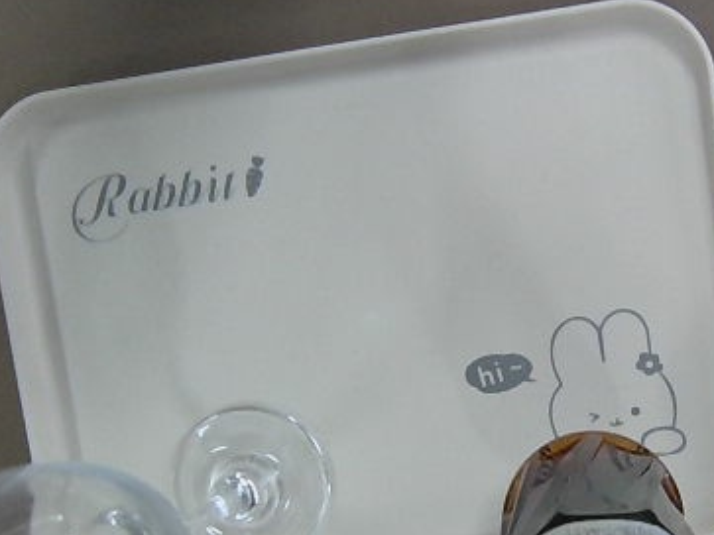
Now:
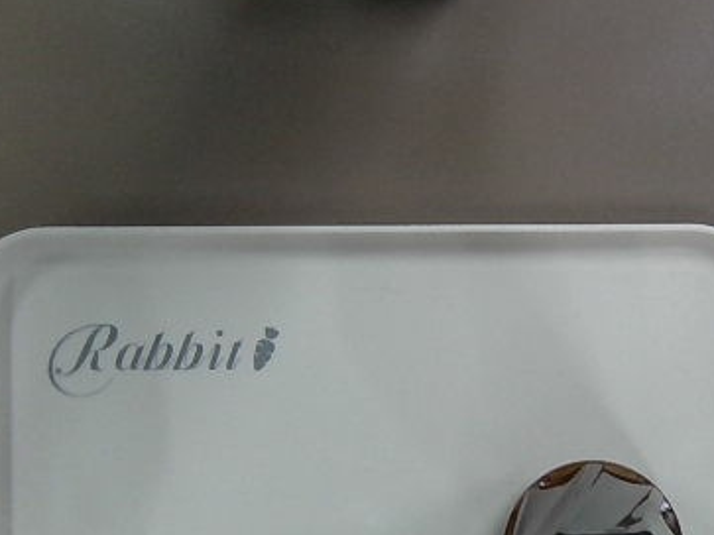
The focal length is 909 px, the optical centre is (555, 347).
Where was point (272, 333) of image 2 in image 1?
[259, 161]
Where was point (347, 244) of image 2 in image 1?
[311, 70]
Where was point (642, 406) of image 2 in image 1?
[598, 182]
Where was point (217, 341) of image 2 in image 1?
[212, 175]
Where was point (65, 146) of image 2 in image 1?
[52, 18]
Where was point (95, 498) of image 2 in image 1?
[130, 328]
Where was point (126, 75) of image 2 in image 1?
out of view
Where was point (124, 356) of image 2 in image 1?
[135, 201]
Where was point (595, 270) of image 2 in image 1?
[539, 61]
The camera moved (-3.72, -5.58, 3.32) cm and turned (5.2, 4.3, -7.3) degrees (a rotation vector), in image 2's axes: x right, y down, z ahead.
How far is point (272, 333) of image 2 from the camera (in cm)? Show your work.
Match in image 1: (259, 161)
Lens distortion: small
With the camera's turn undone = (259, 161) rotated by (-5.2, -4.3, 7.3) degrees = (209, 201)
Parallax in y = 201 - 333 = -132 px
Pixels from centre = 201 - 347 = -146 px
Depth = (focal length × move down - pixels from centre × move ahead) / parallax = (909 × (-5.58) - (-146) × 3.32) / (-132) = (-5072.22 - (-484.72)) / (-132) = -4587.5 / (-132) = 34.8 cm
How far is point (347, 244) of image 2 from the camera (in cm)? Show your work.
Match in image 1: (311, 70)
Lens distortion: small
With the camera's turn undone = (311, 70) rotated by (-5.2, -4.3, 7.3) degrees = (276, 120)
Parallax in y = 120 - 244 = -124 px
Pixels from centre = 120 - 347 = -227 px
Depth = (focal length × move down - pixels from centre × move ahead) / parallax = (909 × (-5.58) - (-227) × 3.32) / (-124) = (-5072.22 - (-753.64)) / (-124) = -4318.58 / (-124) = 34.8 cm
